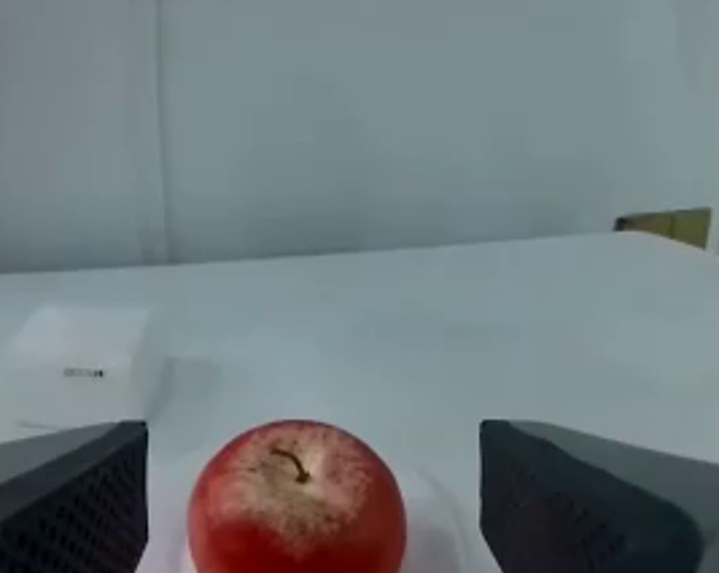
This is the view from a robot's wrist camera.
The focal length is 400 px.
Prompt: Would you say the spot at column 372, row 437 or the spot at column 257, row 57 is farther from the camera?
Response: spot at column 257, row 57

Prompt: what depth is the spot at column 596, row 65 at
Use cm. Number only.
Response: 75.9

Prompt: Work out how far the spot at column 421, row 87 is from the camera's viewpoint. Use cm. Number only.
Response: 62.8

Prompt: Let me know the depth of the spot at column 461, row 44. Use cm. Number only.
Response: 62.3

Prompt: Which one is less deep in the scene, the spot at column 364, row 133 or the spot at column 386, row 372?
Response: spot at column 386, row 372

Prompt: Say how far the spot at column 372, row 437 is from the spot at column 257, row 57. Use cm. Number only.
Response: 52.1

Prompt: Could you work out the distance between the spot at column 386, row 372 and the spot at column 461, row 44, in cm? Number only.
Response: 59.0

